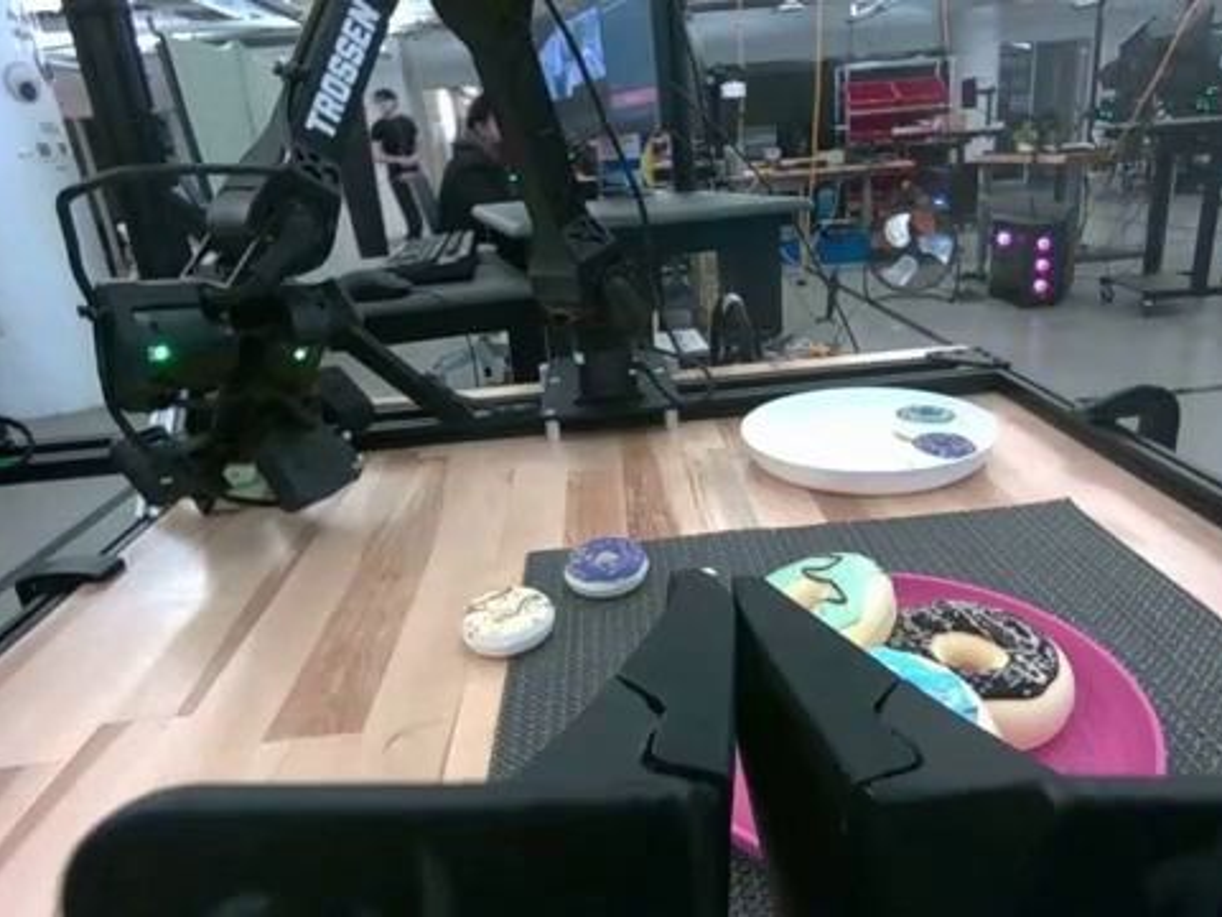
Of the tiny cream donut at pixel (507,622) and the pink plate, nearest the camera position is the pink plate.
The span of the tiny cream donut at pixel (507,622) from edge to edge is 0.05 m.
